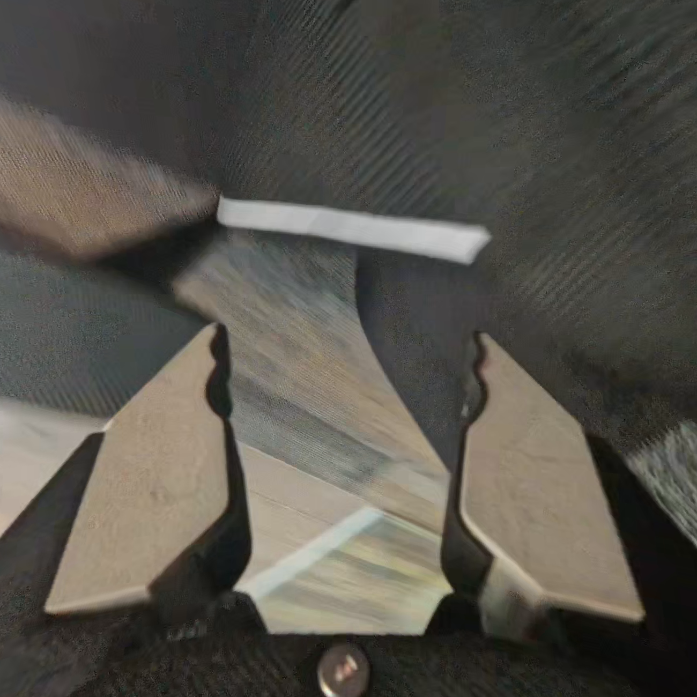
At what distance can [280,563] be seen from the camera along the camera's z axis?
5.269 ft

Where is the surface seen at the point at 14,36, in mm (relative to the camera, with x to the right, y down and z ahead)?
(-224, -208, 303)

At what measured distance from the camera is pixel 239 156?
0.709ft

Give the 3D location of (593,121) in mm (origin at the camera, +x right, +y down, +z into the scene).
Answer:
(68, -62, 123)

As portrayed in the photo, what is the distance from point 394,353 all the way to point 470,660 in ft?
0.62

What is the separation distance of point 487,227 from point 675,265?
2.09 inches

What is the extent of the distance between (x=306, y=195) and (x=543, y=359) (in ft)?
0.38

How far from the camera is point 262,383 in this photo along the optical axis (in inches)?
43.08

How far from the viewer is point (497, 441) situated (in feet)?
0.28

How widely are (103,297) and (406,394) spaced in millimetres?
150

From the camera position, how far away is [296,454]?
1262 mm

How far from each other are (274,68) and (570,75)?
122 millimetres

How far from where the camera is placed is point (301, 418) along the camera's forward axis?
1.18 meters

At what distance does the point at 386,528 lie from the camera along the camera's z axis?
1.56 meters

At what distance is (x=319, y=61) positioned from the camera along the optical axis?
177 mm

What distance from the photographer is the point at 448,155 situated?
0.15m

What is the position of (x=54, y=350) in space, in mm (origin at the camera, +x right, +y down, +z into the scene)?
(-123, 2, 181)
